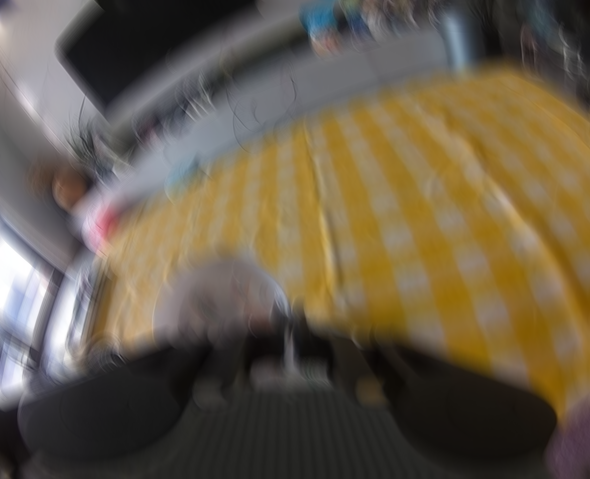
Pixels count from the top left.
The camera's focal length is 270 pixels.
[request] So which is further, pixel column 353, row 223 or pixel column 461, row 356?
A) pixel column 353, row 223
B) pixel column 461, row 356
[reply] A) pixel column 353, row 223
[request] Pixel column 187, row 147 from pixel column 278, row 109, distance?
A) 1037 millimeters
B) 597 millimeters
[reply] B) 597 millimeters
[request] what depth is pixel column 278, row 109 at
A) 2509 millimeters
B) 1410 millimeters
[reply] B) 1410 millimeters
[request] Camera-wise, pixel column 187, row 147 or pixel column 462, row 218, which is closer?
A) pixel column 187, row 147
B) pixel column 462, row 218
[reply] B) pixel column 462, row 218
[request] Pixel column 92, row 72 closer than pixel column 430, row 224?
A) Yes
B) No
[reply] B) No
